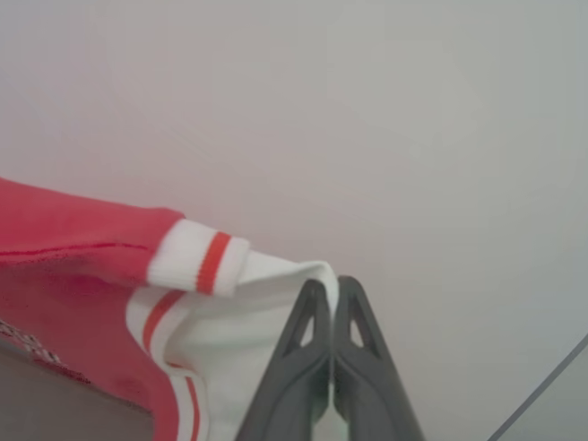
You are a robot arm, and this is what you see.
Depth order question: does the spot at (93, 177) come after the spot at (553, 54) going away from the camera?
A. No
B. Yes
B
Depth order question: does the spot at (324, 100) come after the spot at (522, 386) going away from the camera?
A. No
B. Yes
A
Guess how far the spot at (474, 401) is from the lens.
A. 73.2 inches
B. 34.4 inches
C. 16.2 inches
C
From the camera, how far is the spot at (327, 204)?
A. 14.2 inches
B. 9.1 inches
A
Is it more than 10 inches from the camera to the spot at (37, 16)?
A. No
B. Yes
B
Please give distance of the spot at (324, 100) from the spot at (327, 204).
A. 1.9 inches
B. 5.7 inches
C. 9.9 inches
D. 3.2 inches
D
Length of the straight line joining the spot at (553, 54) and the spot at (522, 386)?
A. 11.3 inches
B. 6.3 inches
C. 3.5 inches
D. 20.2 inches
A
how far apart the spot at (93, 177) and the spot at (37, 16)
A. 5.3 inches
B. 3.5 inches
C. 8.1 inches
A
